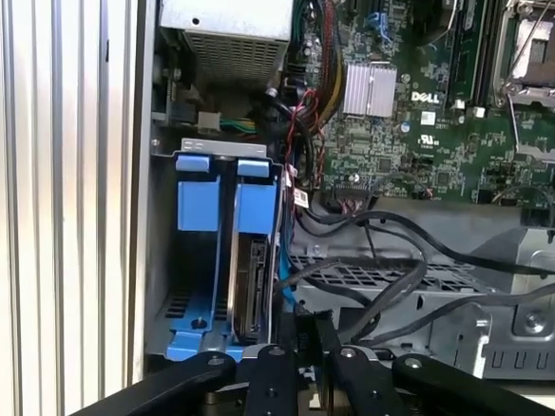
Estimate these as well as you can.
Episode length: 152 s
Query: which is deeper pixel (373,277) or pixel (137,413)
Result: pixel (373,277)
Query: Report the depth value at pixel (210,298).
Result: 291 mm
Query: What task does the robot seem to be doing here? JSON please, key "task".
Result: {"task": "working on the internals of a desktop computer, near the blue drive caddies"}
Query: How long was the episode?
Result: 152 s
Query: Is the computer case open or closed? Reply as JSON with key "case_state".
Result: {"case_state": "open"}
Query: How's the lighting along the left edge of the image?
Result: Bright, close to washed out
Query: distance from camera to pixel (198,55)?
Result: 218 mm
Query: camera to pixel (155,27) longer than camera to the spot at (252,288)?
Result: no
